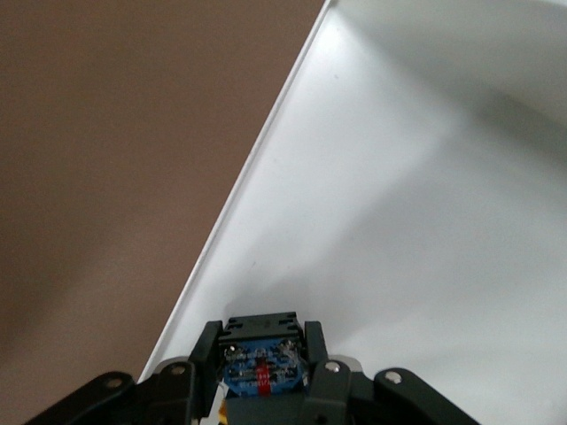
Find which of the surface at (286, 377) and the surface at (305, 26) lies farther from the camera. the surface at (305, 26)
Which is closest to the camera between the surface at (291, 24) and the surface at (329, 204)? the surface at (329, 204)
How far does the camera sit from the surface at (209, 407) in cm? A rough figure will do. 13 centimeters
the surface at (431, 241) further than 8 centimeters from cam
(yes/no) yes
